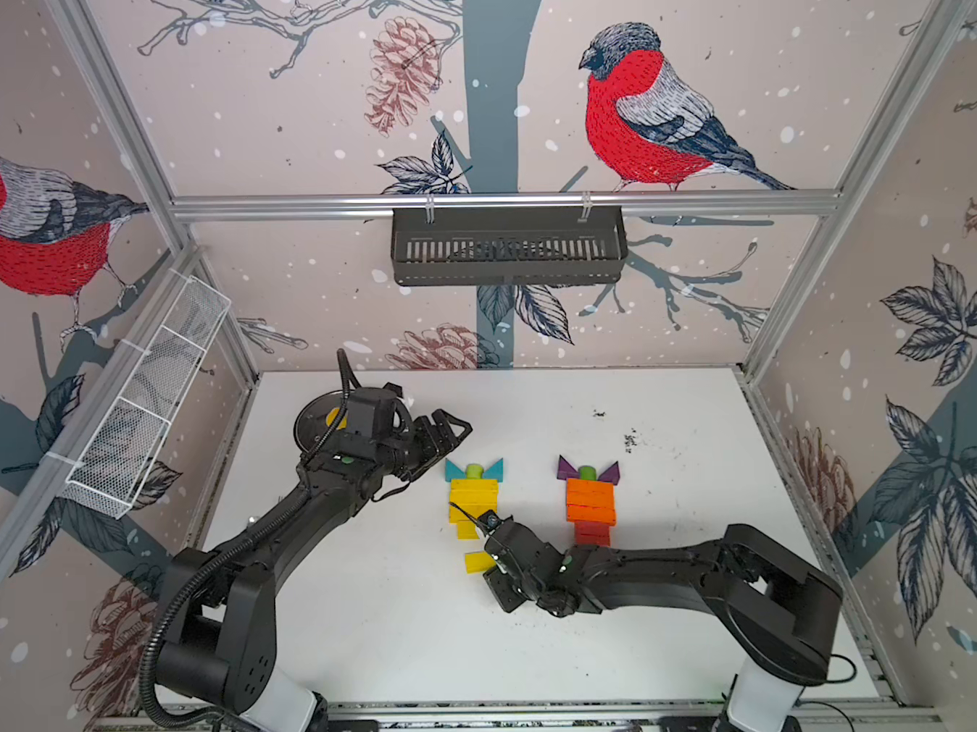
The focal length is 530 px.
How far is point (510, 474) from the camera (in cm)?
104.8
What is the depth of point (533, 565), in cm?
70.1
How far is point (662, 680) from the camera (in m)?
0.815
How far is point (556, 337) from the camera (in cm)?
122.2
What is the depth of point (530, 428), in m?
1.124
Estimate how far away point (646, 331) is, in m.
1.205
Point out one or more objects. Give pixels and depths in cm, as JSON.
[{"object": "white wire basket", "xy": [130, 433], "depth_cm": 84.3}]
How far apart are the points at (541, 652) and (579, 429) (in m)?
0.464
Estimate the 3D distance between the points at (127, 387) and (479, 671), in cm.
67.2
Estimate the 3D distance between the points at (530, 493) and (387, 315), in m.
0.496
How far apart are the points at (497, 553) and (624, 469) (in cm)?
44.1
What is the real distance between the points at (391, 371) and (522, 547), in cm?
68.4
